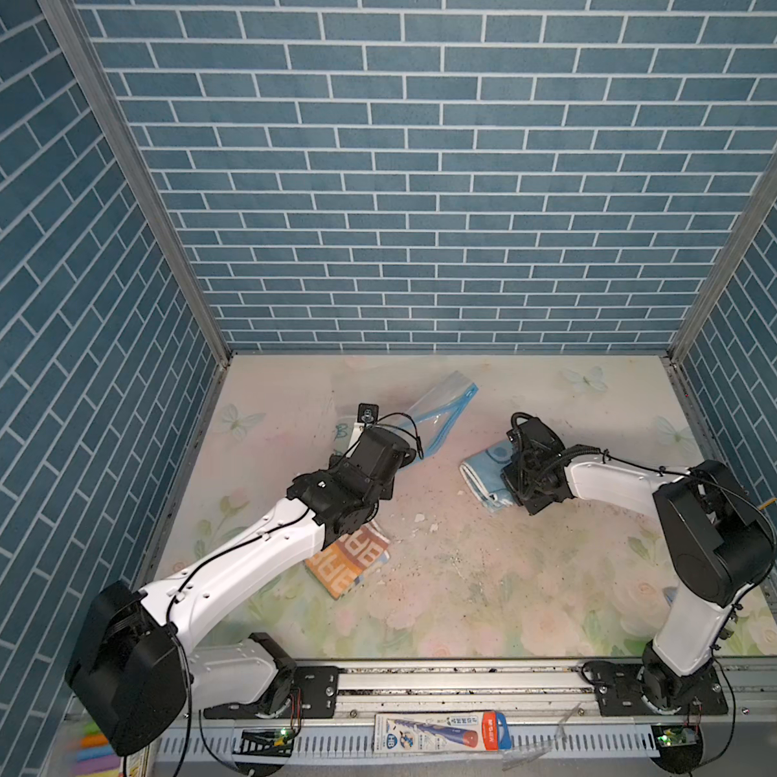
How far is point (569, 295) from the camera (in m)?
1.13
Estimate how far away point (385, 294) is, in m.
1.14
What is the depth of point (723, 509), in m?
0.54
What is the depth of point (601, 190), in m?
0.94
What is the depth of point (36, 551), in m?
0.68
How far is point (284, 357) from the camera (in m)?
1.24
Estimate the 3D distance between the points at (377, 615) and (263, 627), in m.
0.20
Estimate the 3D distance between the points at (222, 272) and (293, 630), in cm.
77.2
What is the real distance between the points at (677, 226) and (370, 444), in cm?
82.4
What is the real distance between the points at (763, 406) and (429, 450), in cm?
68.7
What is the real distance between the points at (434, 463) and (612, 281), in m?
0.59
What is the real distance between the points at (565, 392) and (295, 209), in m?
0.74
